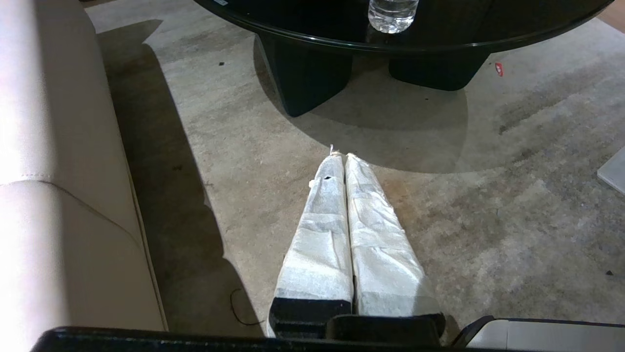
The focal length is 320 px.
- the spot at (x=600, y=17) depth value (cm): 114.5
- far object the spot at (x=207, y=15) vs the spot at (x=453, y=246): spot at (x=207, y=15)
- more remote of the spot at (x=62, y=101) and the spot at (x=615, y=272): spot at (x=615, y=272)
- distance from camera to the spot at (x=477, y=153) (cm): 84.4
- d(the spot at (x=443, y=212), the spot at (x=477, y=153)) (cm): 21.5
